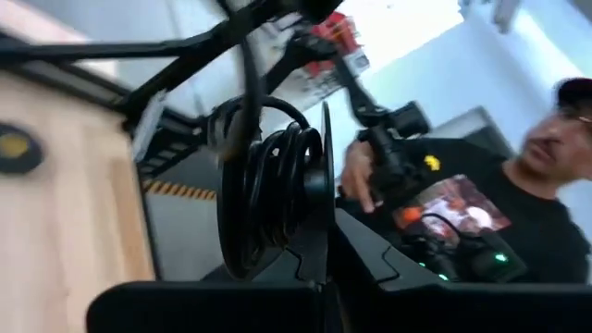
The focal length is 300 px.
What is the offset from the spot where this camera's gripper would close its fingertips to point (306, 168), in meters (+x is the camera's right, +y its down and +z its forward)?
(-0.007, -0.019, 0.008)

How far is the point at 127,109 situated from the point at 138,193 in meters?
0.184

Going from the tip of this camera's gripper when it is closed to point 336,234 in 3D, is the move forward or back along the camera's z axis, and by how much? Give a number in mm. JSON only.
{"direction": "back", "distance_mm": 25}

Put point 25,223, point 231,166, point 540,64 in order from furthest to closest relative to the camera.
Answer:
point 540,64, point 25,223, point 231,166

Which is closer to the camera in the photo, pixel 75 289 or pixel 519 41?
pixel 75 289

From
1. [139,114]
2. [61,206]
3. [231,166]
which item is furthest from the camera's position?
[139,114]

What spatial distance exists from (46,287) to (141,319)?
47.3 centimetres

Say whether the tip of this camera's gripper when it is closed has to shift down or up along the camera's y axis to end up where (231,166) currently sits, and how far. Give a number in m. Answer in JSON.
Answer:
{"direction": "up", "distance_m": 0.020}

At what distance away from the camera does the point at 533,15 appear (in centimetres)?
298.9

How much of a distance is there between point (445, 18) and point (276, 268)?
460.0cm

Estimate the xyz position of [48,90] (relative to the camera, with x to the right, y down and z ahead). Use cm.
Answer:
(-42.5, -13.4, 50.5)

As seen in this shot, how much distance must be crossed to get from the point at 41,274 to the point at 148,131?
0.319m

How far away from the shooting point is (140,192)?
0.574 m

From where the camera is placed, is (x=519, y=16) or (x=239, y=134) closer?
(x=239, y=134)

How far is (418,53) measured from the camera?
342.4 cm

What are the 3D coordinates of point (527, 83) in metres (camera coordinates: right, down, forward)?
(2.284, -0.848, 2.943)

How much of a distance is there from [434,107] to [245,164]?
358.3 cm

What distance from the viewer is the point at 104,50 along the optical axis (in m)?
0.494

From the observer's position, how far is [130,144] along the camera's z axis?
1.996 ft

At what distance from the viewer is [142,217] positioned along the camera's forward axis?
55.4cm

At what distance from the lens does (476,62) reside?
3.163 meters

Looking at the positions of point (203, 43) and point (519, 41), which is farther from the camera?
point (519, 41)

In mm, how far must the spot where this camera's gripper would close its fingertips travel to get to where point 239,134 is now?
49

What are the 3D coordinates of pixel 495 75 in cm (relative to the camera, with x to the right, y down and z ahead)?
(204.9, -97.2, 307.7)

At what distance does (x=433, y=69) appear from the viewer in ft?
10.951

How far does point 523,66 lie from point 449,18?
122.3 cm

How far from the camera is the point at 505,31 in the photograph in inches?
121.33
